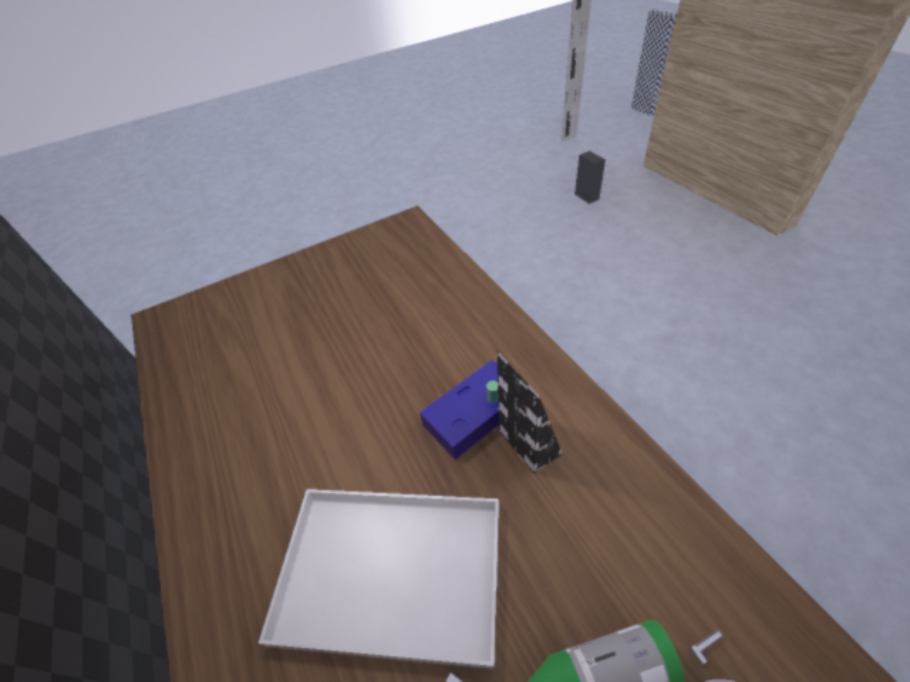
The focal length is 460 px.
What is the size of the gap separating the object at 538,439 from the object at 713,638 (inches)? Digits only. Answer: 9.6
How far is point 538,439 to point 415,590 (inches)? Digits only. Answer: 8.9
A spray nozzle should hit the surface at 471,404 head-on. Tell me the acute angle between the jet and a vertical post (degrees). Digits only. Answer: 0
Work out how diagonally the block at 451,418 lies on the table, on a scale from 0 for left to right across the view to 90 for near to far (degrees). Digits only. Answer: 40
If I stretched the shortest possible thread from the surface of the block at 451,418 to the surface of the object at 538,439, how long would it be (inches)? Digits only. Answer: 0.3
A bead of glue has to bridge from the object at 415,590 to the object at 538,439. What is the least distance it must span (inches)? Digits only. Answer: 2.6
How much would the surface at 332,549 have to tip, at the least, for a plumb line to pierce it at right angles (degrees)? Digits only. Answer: 0
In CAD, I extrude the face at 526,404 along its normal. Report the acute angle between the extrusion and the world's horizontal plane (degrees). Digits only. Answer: 0
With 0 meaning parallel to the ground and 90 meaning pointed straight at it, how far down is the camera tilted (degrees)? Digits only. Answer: 48
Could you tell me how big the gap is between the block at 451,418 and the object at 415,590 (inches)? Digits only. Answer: 2.4
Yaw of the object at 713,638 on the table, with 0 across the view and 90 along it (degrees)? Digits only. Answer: 26
